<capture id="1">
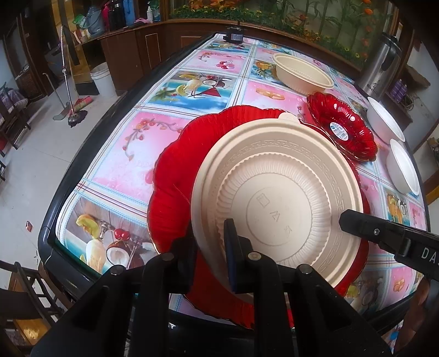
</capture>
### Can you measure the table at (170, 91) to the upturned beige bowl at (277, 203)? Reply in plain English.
Roughly 24.0 centimeters in a straight line.

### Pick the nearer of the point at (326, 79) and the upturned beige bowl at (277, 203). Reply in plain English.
Going with the upturned beige bowl at (277, 203).

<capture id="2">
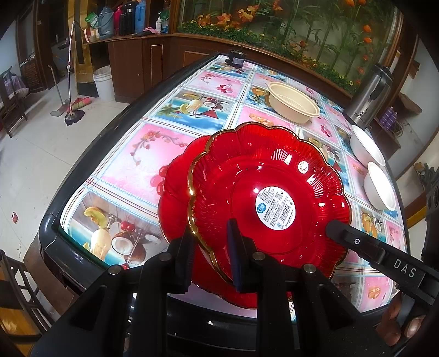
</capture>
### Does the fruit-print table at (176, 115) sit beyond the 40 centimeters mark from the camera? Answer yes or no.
no

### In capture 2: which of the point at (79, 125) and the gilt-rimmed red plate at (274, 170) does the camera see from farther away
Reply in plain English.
It would be the point at (79, 125).

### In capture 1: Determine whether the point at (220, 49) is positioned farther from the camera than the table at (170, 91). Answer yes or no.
yes

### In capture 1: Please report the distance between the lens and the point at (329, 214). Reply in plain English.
I'd estimate 12.9 centimeters.

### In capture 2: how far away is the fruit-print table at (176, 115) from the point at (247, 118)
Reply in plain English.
I'd say 13.9 centimeters.

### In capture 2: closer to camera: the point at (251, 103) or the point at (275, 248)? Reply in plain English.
Should be the point at (275, 248).

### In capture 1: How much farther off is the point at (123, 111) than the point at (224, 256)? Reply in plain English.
My estimate is 12.7 centimeters.

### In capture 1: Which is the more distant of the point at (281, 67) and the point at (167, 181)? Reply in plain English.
That's the point at (281, 67).

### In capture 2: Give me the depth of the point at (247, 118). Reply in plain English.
31.5 centimeters, roughly.

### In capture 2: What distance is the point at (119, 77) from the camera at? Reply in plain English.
Roughly 123.8 centimeters from the viewpoint.

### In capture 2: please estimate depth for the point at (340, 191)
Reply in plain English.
That's 14.1 centimeters.

